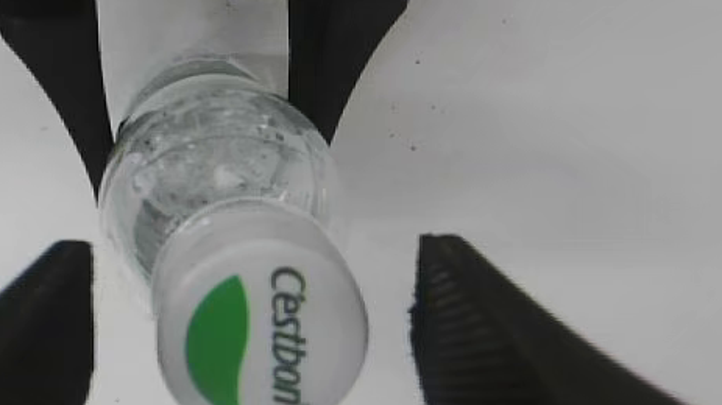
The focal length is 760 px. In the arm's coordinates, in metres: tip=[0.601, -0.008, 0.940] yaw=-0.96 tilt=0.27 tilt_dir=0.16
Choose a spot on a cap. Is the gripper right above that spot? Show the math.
Cap: at (261, 329)
Where the gripper would land: (259, 295)
Offset right in the image ≈ -0.001 m
Offset up in the image ≈ 0.000 m
Image right, in the arm's axes = (cos(yaw), sin(yaw)) = (cos(-0.96), sin(-0.96)) = (0.574, -0.819)
Image up, in the arm's axes = (-sin(yaw), cos(yaw)) = (0.819, 0.574)
Move = offset right × image right + offset up × image up = -0.001 × (0.574, -0.819) + 0.000 × (0.819, 0.574) = (-0.001, 0.001) m
Goal = tip + move = (0.601, -0.008) + (-0.001, 0.001) = (0.600, -0.007) m
Length of the move = √((-0.001)² + 0.001²) = 0.001 m
Lined up (within 0.02 m)? 0.001 < 0.02, so yes
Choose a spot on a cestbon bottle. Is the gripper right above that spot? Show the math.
Cestbon bottle: at (219, 165)
Where the gripper would land: (259, 295)
Offset right in the image ≈ -0.003 m
Offset up in the image ≈ 0.012 m
Image right, in the arm's axes = (cos(yaw), sin(yaw)) = (cos(-0.96), sin(-0.96)) = (0.574, -0.819)
Image up, in the arm's axes = (-sin(yaw), cos(yaw)) = (0.819, 0.574)
Move = offset right × image right + offset up × image up = -0.003 × (0.574, -0.819) + 0.012 × (0.819, 0.574) = (0.008, 0.009) m
Goal = tip + move = (0.601, -0.008) + (0.008, 0.009) = (0.609, 0.001) m
Length of the move = √(0.008² + 0.009²) = 0.012 m
Lined up (within 0.02 m)? 0.012 < 0.02, so yes
